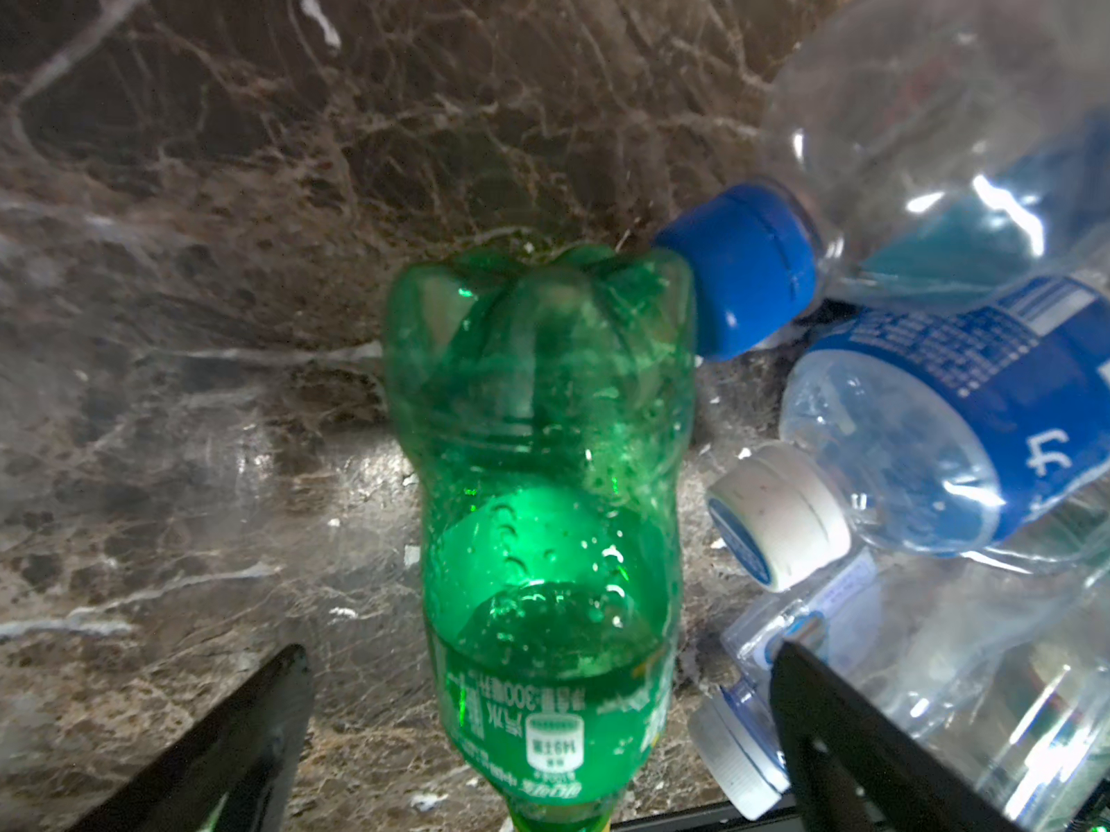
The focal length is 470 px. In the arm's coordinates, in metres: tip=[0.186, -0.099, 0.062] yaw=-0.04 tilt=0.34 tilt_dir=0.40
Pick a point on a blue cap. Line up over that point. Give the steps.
Blue cap: at (739, 272)
Going straight down, the gripper lands at: (539, 667)
Gap right in the picture ~ 0.041 m
Gap up in the picture ~ 0.072 m
Picture right, in the arm's axes = (cos(yaw), sin(yaw)) = (cos(-0.04), sin(-0.04)) = (0.999, -0.040)
Picture up, in the arm's axes = (-sin(yaw), cos(yaw)) = (0.040, 0.999)
Move = gap right * picture right + gap up * picture up = 0.041 * (0.999, -0.040) + 0.072 * (0.040, 0.999) = (0.044, 0.070) m
Goal = tip + move = (0.186, -0.099) + (0.044, 0.070) = (0.230, -0.029) m
Distance to move = sqrt(0.044**2 + 0.070**2) = 0.083 m
Already lined up (within 0.02 m)? 0.083 >= 0.02, so no
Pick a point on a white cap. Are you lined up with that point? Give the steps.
White cap: at (778, 514)
Going straight down, the gripper lands at: (539, 667)
Gap right in the picture ~ 0.063 m
Gap up in the picture ~ 0.018 m
Picture right, in the arm's axes = (cos(yaw), sin(yaw)) = (cos(-0.04), sin(-0.04)) = (0.999, -0.040)
Picture up, in the arm's axes = (-sin(yaw), cos(yaw)) = (0.040, 0.999)
Move = gap right * picture right + gap up * picture up = 0.063 * (0.999, -0.040) + 0.018 * (0.040, 0.999) = (0.064, 0.015) m
Goal = tip + move = (0.186, -0.099) + (0.064, 0.015) = (0.250, -0.084) m
Distance to move = sqrt(0.064**2 + 0.015**2) = 0.066 m
Lined up (within 0.02 m)? 0.066 >= 0.02, so no
